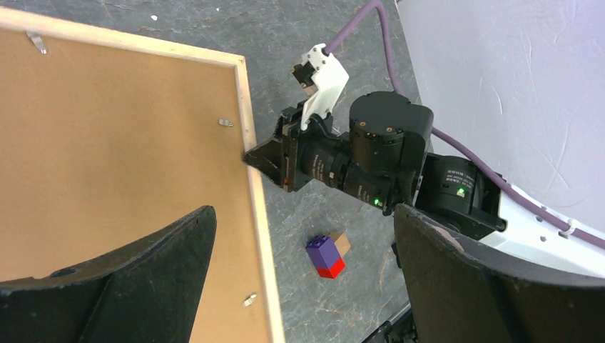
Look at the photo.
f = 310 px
closest to fingertips between the board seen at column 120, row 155 and the small metal clip seen at column 36, row 39:
the board
